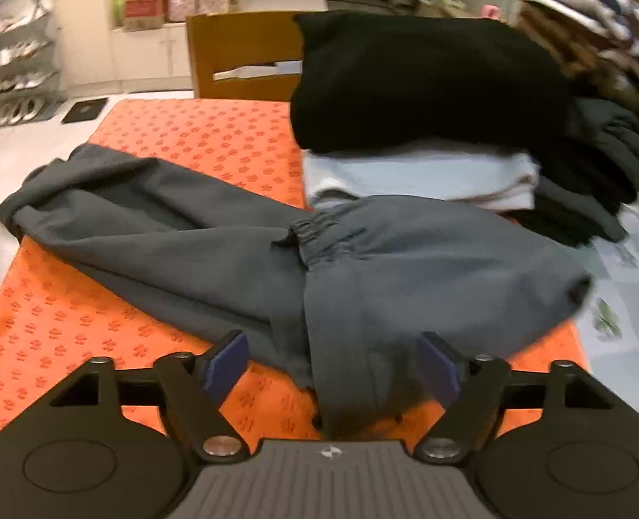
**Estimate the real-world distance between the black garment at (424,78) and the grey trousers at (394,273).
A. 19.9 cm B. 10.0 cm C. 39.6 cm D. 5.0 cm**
A

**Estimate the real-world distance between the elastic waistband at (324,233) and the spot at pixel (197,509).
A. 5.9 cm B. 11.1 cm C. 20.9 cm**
C

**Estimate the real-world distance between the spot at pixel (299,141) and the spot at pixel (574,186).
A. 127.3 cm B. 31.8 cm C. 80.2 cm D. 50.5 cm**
B

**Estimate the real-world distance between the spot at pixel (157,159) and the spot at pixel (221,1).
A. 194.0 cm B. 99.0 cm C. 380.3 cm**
A

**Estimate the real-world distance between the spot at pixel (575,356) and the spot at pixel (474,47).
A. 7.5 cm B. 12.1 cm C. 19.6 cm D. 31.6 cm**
D

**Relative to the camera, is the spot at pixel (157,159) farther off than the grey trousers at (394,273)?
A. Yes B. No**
A

